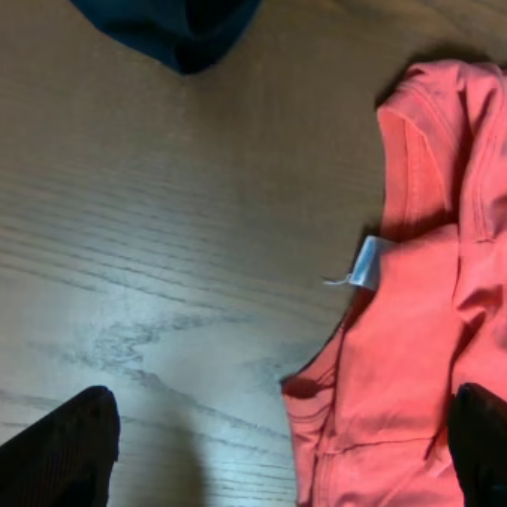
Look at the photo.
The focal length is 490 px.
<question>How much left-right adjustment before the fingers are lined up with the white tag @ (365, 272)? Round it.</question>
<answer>right by 5 cm</answer>
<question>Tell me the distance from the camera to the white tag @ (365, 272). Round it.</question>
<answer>approx. 30 cm</answer>
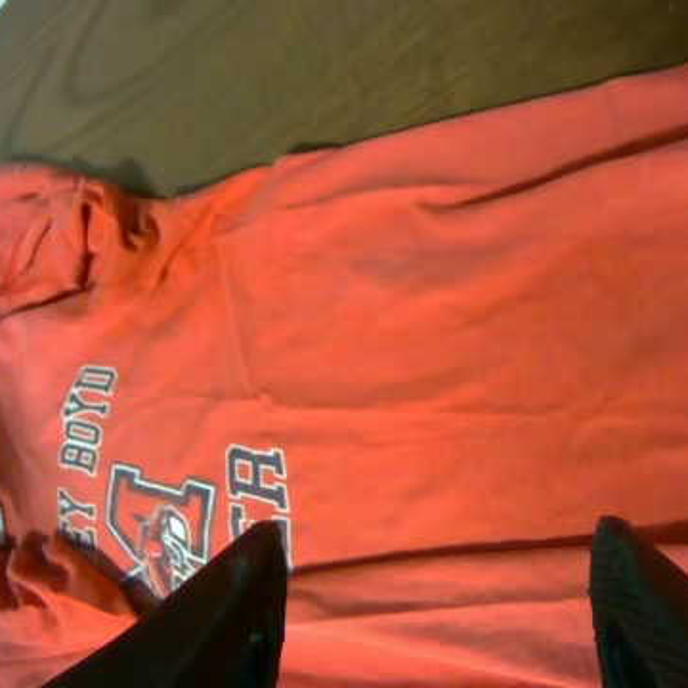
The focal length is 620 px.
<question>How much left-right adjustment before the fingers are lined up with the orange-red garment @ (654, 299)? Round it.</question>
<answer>right by 9 cm</answer>
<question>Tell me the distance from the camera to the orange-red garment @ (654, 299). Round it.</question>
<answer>approx. 26 cm</answer>
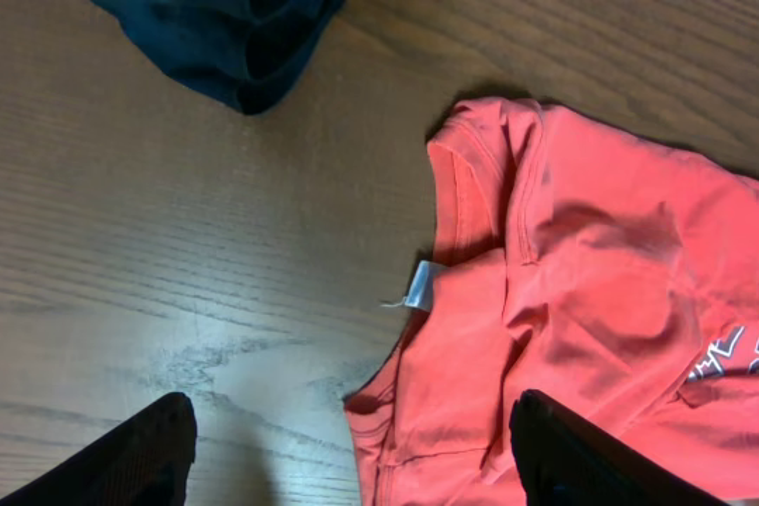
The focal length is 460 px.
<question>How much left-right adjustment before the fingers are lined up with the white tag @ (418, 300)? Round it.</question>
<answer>right by 4 cm</answer>
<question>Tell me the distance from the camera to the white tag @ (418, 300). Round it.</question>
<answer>approx. 30 cm</answer>
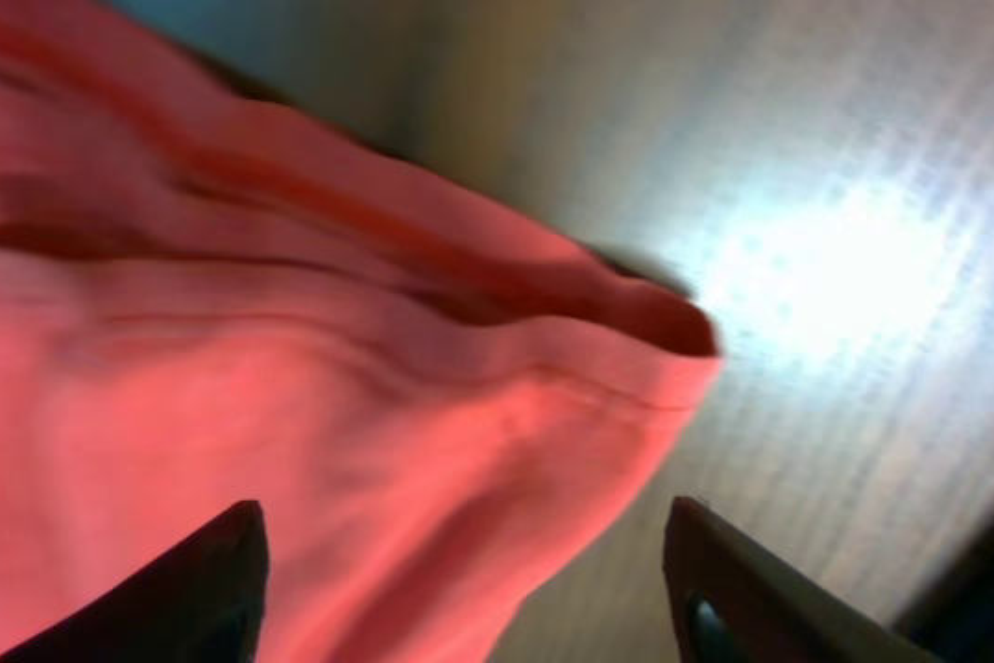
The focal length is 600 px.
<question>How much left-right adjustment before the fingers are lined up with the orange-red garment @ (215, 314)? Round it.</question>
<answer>left by 6 cm</answer>
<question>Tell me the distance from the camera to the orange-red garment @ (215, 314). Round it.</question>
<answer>approx. 13 cm</answer>
